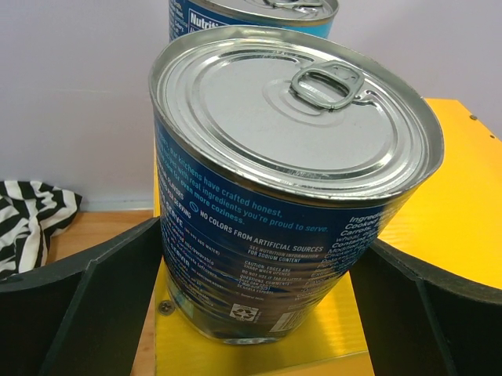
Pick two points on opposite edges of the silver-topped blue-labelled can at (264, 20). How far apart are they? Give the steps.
Actual span ≈ 7.7 cm
Edge pixels: (169, 20), (332, 20)
Apparent span = 332 − 169 = 163 px
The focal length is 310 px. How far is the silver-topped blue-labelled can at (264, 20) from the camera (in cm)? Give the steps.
Distance from the camera = focal length × actual span ÷ apparent span = 310 × 7.7 ÷ 163 = 14.6 cm
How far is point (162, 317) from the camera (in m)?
0.145
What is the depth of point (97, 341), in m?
0.087
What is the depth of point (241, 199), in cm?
6.6
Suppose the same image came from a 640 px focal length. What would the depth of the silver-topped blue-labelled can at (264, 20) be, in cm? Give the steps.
Distance from the camera = focal length × actual span ÷ apparent span = 640 × 7.7 ÷ 163 = 30.2 cm
